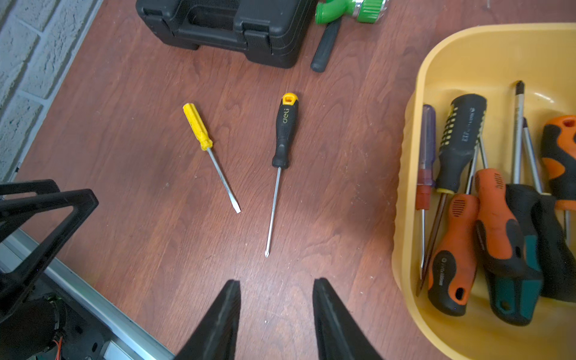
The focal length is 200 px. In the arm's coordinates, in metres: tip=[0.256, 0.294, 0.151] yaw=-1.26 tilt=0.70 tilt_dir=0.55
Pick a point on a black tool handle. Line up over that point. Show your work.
Black tool handle: pixel (324, 46)
Spot straight below the gripper: (304, 252)
Offset right in the image: about 0.032 m
Offset up in the image: about 0.239 m
Image right, in the arm's axes = (cos(yaw), sin(yaw)) = (cos(-1.26), sin(-1.26)) = (0.306, -0.952)
Image up, in the arm's axes = (-sin(yaw), cos(yaw)) = (0.952, 0.306)
Move = offset right * image right + offset up * image up = 0.032 * (0.306, -0.952) + 0.239 * (0.952, 0.306) = (0.237, 0.043) m
Goal = tip + move = (0.256, 0.294) + (0.237, 0.043) = (0.493, 0.337) m
Distance to move = sqrt(0.237^2 + 0.043^2) = 0.241 m
Lined up before moving (within 0.02 m)? 0.241 >= 0.02, so no
